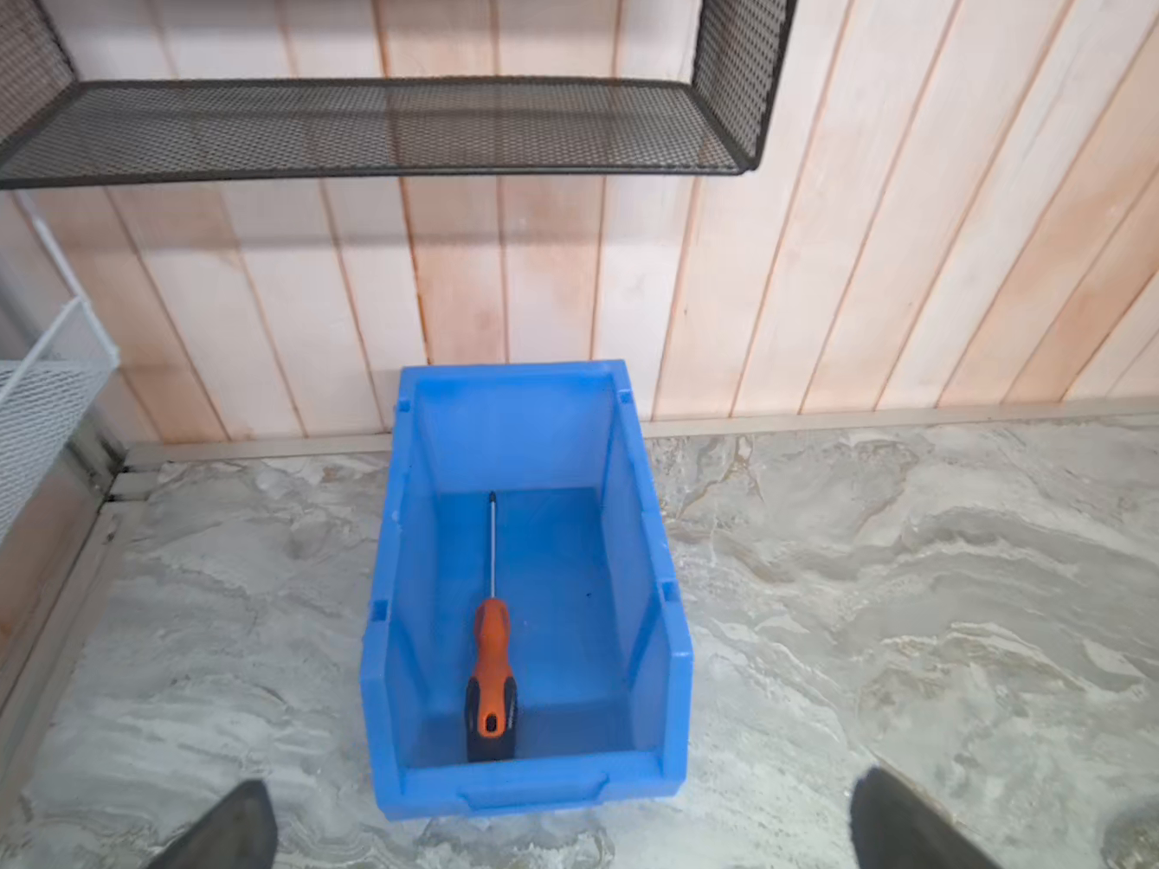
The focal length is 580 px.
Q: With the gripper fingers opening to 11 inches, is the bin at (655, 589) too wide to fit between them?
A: No.
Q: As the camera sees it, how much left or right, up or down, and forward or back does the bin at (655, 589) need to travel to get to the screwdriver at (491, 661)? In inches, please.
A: 3.6 inches to the left, then 2.0 inches down, then 1.9 inches forward.
